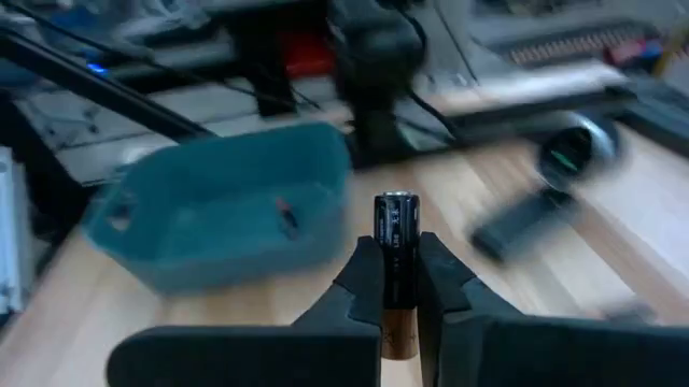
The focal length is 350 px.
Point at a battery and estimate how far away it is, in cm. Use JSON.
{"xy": [395, 229], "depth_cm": 9.7}
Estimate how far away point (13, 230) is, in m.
0.316
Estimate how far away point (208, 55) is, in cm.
66.5
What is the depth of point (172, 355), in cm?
3.5
